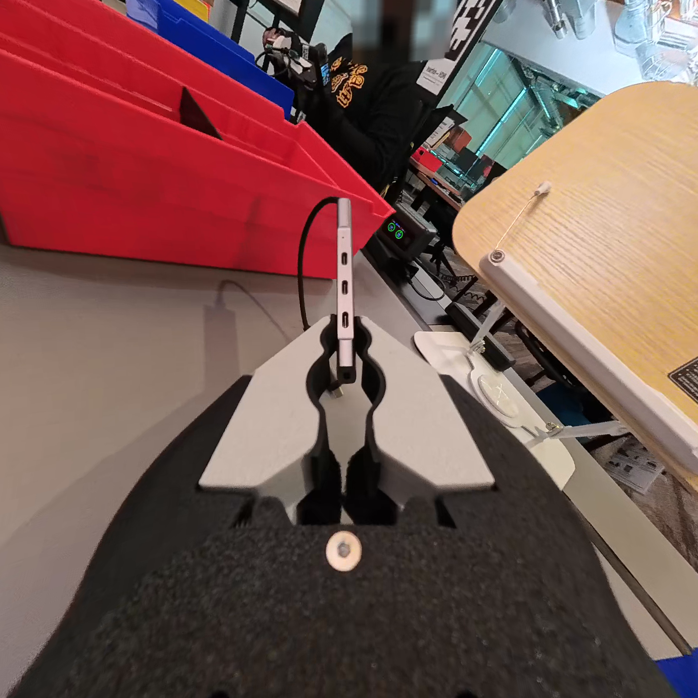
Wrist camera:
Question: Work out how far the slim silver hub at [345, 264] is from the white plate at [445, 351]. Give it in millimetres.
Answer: 280 millimetres

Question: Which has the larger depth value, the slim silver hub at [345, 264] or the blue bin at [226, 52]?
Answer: the blue bin

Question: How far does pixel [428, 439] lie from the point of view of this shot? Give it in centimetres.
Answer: 7.4 centimetres

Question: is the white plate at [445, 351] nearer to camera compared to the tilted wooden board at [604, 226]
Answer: no

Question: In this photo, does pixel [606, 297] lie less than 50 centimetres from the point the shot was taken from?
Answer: yes

